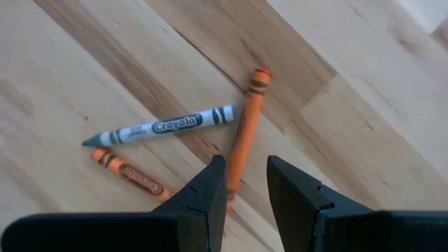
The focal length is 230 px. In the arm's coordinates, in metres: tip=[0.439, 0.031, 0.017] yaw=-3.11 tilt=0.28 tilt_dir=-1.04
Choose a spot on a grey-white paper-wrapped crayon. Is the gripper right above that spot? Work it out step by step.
Grey-white paper-wrapped crayon: pixel (164, 126)
Where the gripper would land: (251, 155)
Error right in the image ≈ -0.048 m
Error up in the image ≈ 0.017 m
Image right, in the arm's axes = (cos(yaw), sin(yaw)) = (cos(-3.11), sin(-3.11)) = (-1.000, -0.032)
Image up, in the arm's axes = (-sin(yaw), cos(yaw)) = (0.032, -1.000)
Move = error right * image right + error up * image up = -0.048 * (-1.000, -0.032) + 0.017 * (0.032, -1.000) = (0.049, -0.015) m
Target = tip + move = (0.439, 0.031) + (0.049, -0.015) = (0.488, 0.016) m
Length of the move = sqrt(0.049^2 + (-0.015)^2) = 0.051 m
Lined up (within 0.02 m)? 0.051 >= 0.02, so no
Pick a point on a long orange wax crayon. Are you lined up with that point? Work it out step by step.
Long orange wax crayon: pixel (246, 126)
Where the gripper would land: (251, 155)
Error right in the image ≈ -0.002 m
Error up in the image ≈ 0.017 m
Image right, in the arm's axes = (cos(yaw), sin(yaw)) = (cos(-3.11), sin(-3.11)) = (-1.000, -0.032)
Image up, in the arm's axes = (-sin(yaw), cos(yaw)) = (0.032, -1.000)
Move = error right * image right + error up * image up = -0.002 * (-1.000, -0.032) + 0.017 * (0.032, -1.000) = (0.003, -0.017) m
Target = tip + move = (0.439, 0.031) + (0.003, -0.017) = (0.442, 0.014) m
Length of the move = sqrt(0.003^2 + (-0.017)^2) = 0.017 m
Lined up (within 0.02 m)? 0.017 < 0.02, so yes
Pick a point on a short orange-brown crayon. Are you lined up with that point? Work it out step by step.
Short orange-brown crayon: pixel (129, 172)
Where the gripper would land: (251, 155)
Error right in the image ≈ -0.069 m
Error up in the image ≈ -0.012 m
Image right, in the arm's axes = (cos(yaw), sin(yaw)) = (cos(-3.11), sin(-3.11)) = (-1.000, -0.032)
Image up, in the arm's axes = (-sin(yaw), cos(yaw)) = (0.032, -1.000)
Move = error right * image right + error up * image up = -0.069 * (-1.000, -0.032) + (-0.012) * (0.032, -1.000) = (0.069, 0.014) m
Target = tip + move = (0.439, 0.031) + (0.069, 0.014) = (0.508, 0.045) m
Length of the move = sqrt(0.069^2 + 0.014^2) = 0.070 m
Lined up (within 0.02 m)? 0.070 >= 0.02, so no
